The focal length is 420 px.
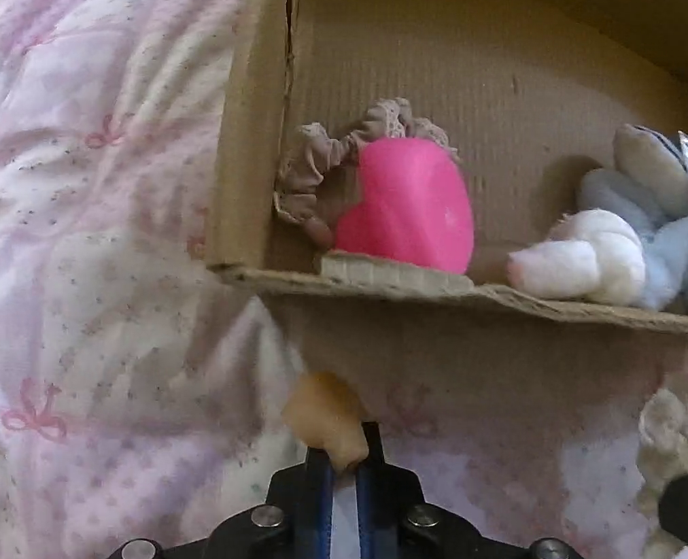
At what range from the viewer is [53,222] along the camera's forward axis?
0.439ft

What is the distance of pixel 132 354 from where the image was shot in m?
0.12

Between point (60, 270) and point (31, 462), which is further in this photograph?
point (60, 270)

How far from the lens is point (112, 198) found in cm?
14.2

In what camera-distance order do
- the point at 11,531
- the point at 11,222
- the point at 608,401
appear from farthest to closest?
the point at 608,401 > the point at 11,222 > the point at 11,531

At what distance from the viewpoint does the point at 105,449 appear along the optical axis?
10.4 centimetres

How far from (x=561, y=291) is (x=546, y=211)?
0.07m

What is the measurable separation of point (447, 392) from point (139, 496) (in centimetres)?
10.8

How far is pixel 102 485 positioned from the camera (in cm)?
10.0

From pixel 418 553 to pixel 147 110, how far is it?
0.635 feet

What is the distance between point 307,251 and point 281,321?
2.7 centimetres

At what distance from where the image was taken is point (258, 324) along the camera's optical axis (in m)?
0.14

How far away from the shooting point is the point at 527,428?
0.14m

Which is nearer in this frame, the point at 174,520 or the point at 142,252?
the point at 174,520

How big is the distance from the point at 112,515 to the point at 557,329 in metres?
0.18

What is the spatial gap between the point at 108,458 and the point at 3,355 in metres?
0.05

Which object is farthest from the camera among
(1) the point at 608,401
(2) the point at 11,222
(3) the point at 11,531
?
(1) the point at 608,401

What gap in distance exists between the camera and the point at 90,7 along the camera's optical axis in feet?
0.57

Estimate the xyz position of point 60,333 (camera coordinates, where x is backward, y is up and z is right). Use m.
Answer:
(-0.112, -0.015, -0.091)

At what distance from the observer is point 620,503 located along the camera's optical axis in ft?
0.43

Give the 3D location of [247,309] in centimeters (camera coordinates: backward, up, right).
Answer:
(-14.1, -1.0, -3.3)

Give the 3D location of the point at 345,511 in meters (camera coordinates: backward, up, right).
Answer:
(-0.117, -0.072, 0.001)

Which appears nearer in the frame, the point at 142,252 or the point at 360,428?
the point at 360,428
